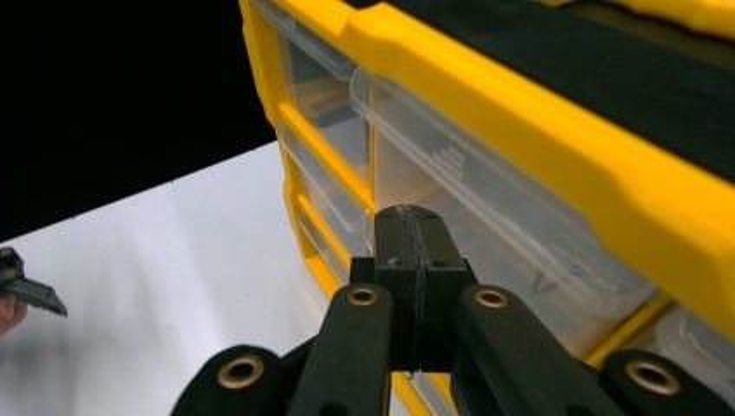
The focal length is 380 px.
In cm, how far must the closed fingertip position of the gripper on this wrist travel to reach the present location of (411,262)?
2.8

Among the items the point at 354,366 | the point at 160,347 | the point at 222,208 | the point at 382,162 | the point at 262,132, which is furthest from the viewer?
the point at 262,132

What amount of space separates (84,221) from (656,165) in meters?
0.59

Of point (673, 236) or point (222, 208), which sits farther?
point (222, 208)

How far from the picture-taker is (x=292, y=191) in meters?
0.34

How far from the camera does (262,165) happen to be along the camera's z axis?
55.5 cm

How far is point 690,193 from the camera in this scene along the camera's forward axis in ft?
0.24

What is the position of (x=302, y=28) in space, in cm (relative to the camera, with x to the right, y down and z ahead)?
(-3.1, -8.6, 18.0)

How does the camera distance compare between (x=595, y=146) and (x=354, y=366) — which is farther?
(x=595, y=146)

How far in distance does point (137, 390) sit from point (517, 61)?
410 millimetres

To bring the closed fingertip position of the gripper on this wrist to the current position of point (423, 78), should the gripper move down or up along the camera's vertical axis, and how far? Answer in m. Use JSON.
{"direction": "up", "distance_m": 0.048}

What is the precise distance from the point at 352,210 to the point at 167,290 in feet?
0.97

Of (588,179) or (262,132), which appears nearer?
(588,179)

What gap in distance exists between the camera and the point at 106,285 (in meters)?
0.42

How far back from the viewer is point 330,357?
0.06 metres

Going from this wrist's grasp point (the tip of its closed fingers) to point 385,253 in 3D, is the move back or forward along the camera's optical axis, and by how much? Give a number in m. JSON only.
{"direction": "back", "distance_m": 0.023}

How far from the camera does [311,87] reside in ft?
0.80

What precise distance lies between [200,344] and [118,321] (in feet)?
0.32

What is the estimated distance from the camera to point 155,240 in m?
0.47

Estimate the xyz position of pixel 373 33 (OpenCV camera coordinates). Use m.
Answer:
(0.002, -0.059, 0.127)

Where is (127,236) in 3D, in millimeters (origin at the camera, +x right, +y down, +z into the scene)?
(-299, 36, 467)

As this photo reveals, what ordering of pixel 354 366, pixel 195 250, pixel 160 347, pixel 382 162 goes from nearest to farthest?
pixel 354 366, pixel 382 162, pixel 160 347, pixel 195 250

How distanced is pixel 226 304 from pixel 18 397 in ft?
0.63

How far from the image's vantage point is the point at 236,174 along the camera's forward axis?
542 mm

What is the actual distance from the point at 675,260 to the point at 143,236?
0.52m

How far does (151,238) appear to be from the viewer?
18.35 inches

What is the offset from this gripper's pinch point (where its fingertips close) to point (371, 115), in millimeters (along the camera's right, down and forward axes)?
(-7, -46, 50)
